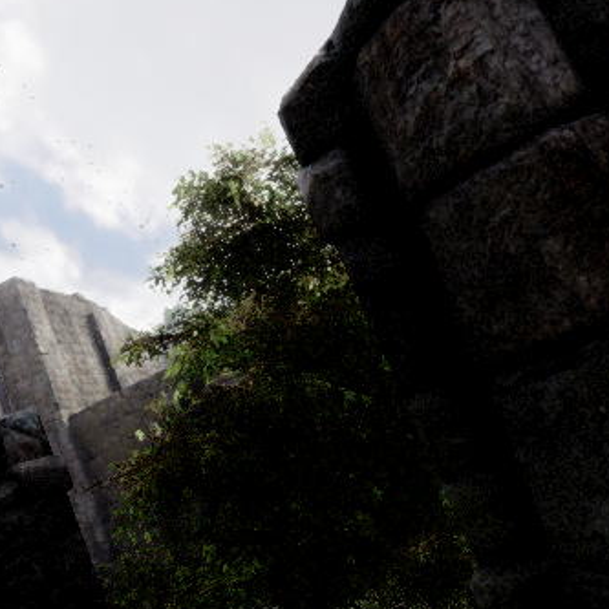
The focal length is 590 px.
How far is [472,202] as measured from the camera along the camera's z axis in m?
1.83

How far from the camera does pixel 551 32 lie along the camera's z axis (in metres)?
1.93

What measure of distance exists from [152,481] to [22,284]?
69.0 ft

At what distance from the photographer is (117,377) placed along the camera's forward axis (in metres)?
27.0

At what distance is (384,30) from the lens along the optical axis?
2.01 metres

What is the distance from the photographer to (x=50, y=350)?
23009 mm

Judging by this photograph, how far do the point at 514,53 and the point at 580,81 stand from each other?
247 mm

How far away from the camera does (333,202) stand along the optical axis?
7.50 feet

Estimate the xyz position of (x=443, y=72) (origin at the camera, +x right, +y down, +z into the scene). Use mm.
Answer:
(420, -700, 1875)

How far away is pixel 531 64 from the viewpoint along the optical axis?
6.03 feet

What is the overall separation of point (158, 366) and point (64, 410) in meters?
11.0

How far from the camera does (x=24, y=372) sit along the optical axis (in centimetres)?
2234

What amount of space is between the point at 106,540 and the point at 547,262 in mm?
22592

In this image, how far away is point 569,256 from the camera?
5.55ft

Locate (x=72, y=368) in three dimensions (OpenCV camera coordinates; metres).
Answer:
(-9.97, 2.79, 24.52)

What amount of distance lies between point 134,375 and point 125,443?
28.2 ft

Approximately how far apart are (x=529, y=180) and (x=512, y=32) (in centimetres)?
47

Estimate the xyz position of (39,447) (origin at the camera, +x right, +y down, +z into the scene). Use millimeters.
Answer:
(-2184, 1180, 4643)
